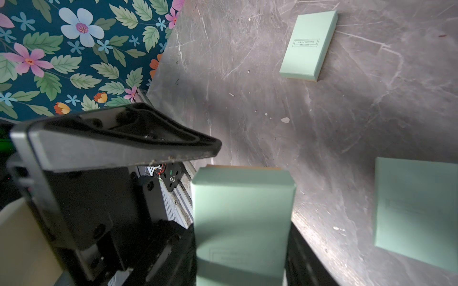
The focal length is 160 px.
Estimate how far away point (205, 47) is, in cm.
39.3
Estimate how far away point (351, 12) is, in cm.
21.4
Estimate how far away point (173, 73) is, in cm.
46.9
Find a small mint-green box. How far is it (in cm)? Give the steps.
Location: (315, 26)
Opposite edges: (290, 37), (327, 49)
Size in the image = √((327 - 290)² + (49 - 37)²) = 39 px
Real size ≈ 5.2 cm
Depth = focal length × real size / size in the image = 160 × 5.2 / 39 = 21.3 cm
